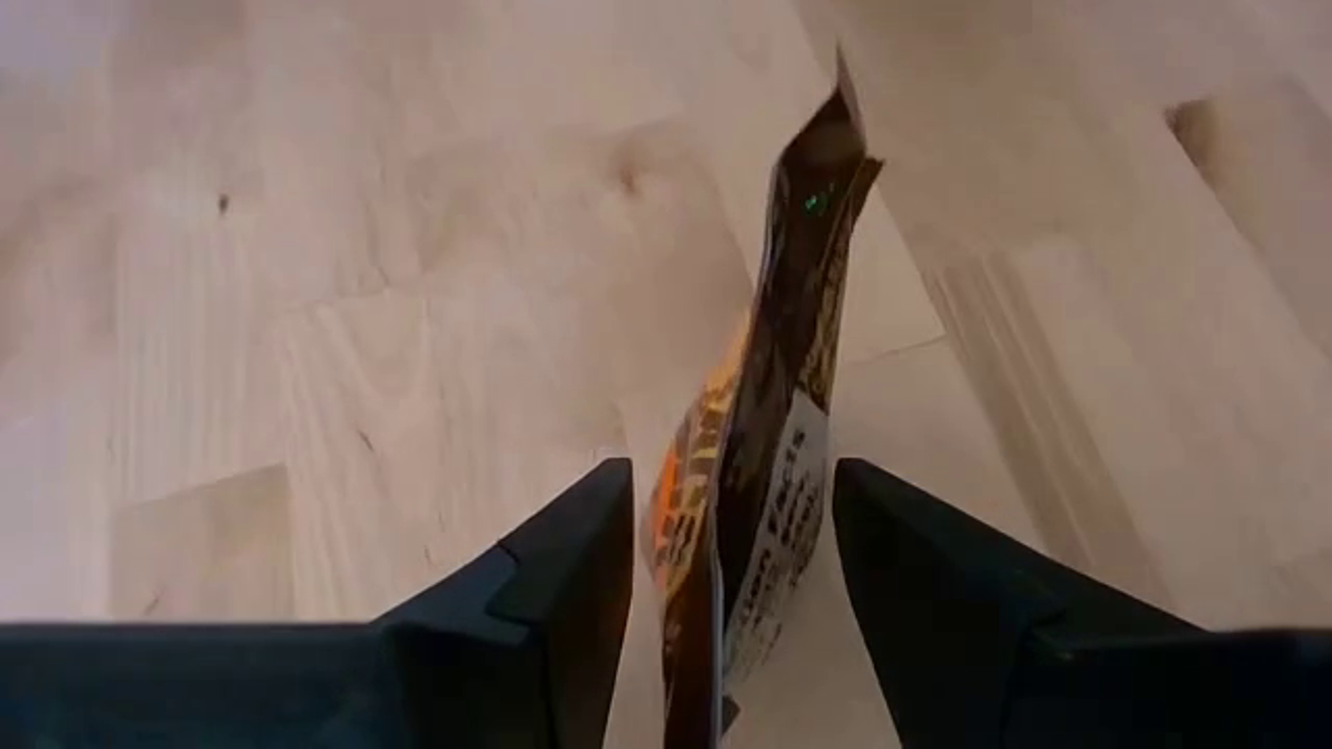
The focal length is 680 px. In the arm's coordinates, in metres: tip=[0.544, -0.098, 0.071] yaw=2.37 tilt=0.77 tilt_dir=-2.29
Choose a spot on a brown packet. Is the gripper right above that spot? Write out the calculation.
Brown packet: at (764, 396)
Where the gripper would land: (724, 564)
Error right in the picture ≈ 0.004 m
Error up in the picture ≈ 0.009 m
Picture right, in the arm's axes = (cos(yaw), sin(yaw)) = (cos(2.37), sin(2.37)) = (-0.717, 0.697)
Picture up, in the arm's axes = (-sin(yaw), cos(yaw)) = (-0.697, -0.717)
Move = error right * picture right + error up * picture up = 0.004 * (-0.717, 0.697) + 0.009 * (-0.697, -0.717) = (-0.009, -0.004) m
Target = tip + move = (0.544, -0.098) + (-0.009, -0.004) = (0.535, -0.102) m
Distance to move = sqrt((-0.009)^2 + (-0.004)^2) = 0.010 m
Lined up (within 0.02 m)? 0.010 < 0.02, so yes
